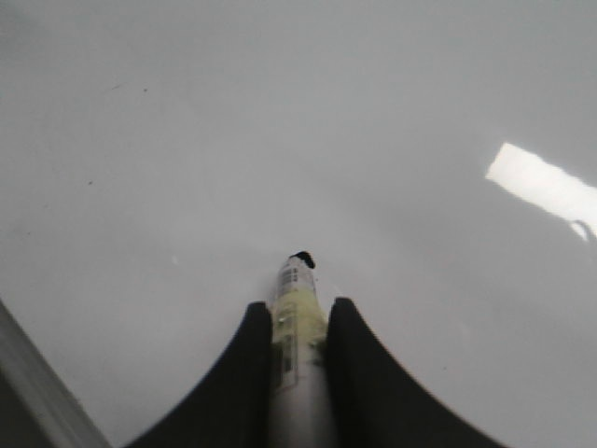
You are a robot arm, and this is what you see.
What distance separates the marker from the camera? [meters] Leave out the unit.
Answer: 0.099
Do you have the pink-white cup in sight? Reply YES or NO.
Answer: NO.
